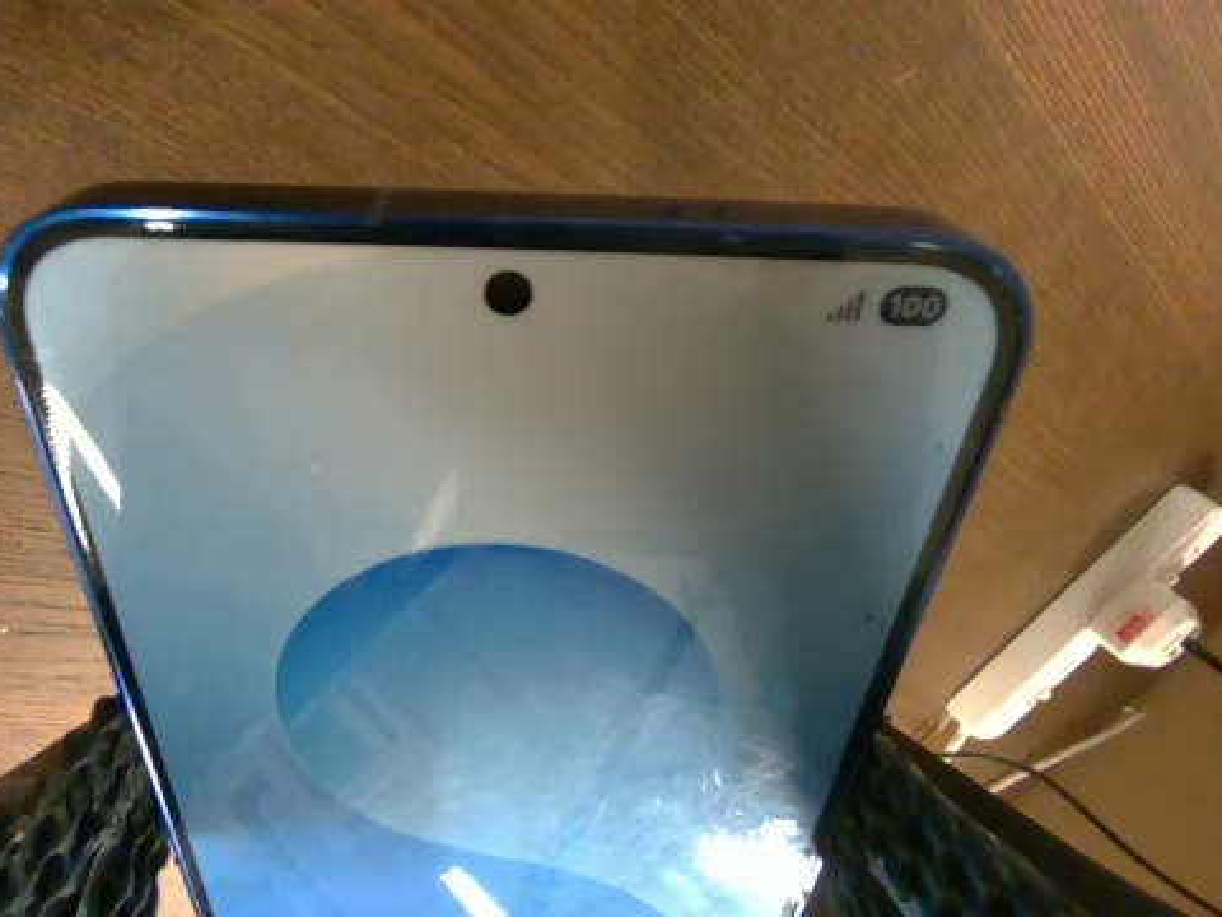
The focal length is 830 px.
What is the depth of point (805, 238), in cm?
5.8
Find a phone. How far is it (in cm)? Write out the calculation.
Location: (518, 459)
Opposite edges: (72, 548), (942, 557)
Size in the image = √((942 − 72)² + (557 − 548)²) = 870 px
True size ≈ 7.6 cm
Distance = focal length × true size / size in the image = 830 × 7.6 / 870 = 7.3 cm
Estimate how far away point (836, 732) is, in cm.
8.2
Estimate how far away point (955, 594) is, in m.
0.457
